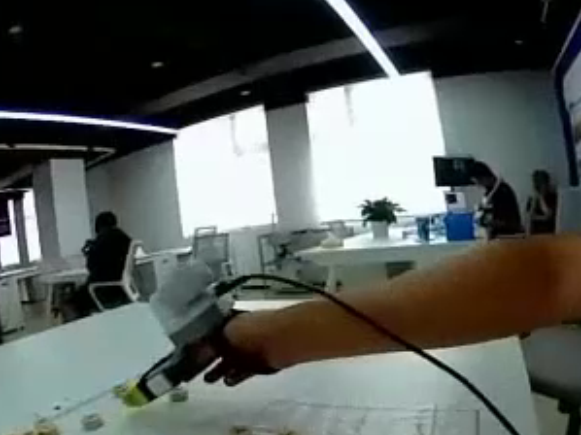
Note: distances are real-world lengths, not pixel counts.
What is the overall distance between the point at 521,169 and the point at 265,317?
4803 millimetres

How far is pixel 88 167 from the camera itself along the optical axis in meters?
6.762

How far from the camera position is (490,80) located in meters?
4.448

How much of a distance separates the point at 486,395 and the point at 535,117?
16.042 ft

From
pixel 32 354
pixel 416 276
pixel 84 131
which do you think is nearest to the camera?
pixel 416 276

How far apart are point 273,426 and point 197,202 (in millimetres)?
5867

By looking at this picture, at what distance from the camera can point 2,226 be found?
9.113ft

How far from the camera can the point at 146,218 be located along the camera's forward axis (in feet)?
20.594

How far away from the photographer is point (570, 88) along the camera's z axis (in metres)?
3.491

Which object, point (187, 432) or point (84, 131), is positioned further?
point (84, 131)

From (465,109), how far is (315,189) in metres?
2.169

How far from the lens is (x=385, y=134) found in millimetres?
4971

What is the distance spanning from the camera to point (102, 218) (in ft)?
11.815

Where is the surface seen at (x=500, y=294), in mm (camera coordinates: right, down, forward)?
(191, 64, 334)

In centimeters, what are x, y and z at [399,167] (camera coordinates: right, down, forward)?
(131.8, -62.2, 488.8)

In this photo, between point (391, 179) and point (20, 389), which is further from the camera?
point (391, 179)

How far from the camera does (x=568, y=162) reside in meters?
4.018

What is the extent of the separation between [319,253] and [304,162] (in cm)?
300.0

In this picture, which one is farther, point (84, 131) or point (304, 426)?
point (84, 131)

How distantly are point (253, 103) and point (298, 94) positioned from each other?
682mm

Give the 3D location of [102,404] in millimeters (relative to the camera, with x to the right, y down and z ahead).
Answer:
(-268, 257, 494)

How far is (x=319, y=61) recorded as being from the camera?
4.407 meters

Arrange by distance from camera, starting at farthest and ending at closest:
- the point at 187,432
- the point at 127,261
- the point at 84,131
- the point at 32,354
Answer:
the point at 84,131 > the point at 127,261 > the point at 32,354 > the point at 187,432
